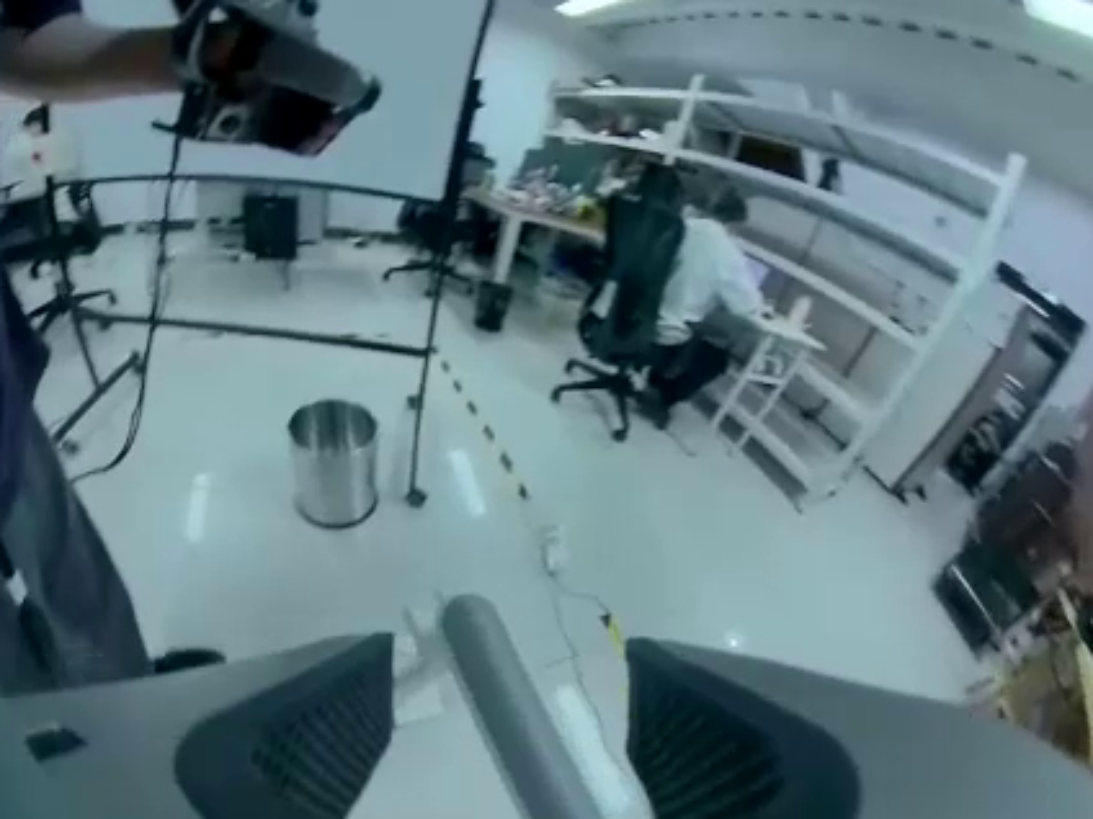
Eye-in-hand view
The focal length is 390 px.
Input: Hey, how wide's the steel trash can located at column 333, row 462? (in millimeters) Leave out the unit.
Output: 214
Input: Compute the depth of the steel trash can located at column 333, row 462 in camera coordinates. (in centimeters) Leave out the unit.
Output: 91.4
